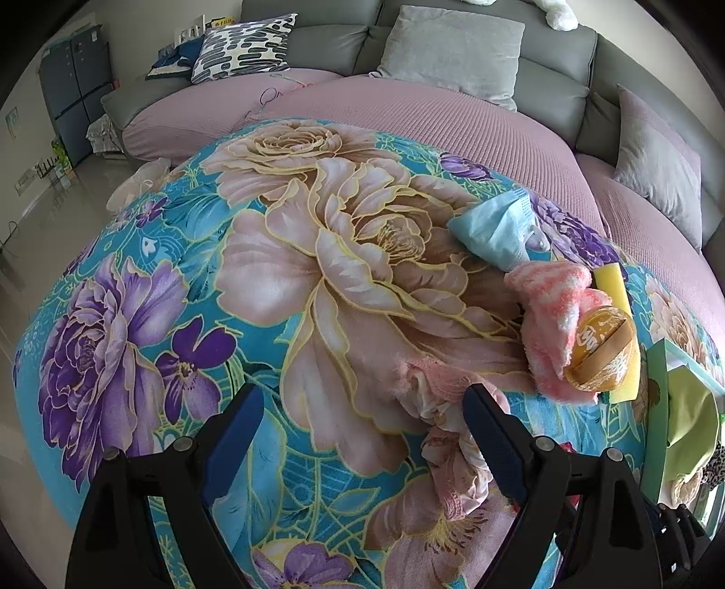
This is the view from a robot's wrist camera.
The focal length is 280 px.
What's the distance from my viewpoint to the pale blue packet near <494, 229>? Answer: 19.4 centimetres
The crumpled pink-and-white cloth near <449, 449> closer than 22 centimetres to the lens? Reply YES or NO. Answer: YES
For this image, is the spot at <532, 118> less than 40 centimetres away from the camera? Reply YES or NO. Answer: NO
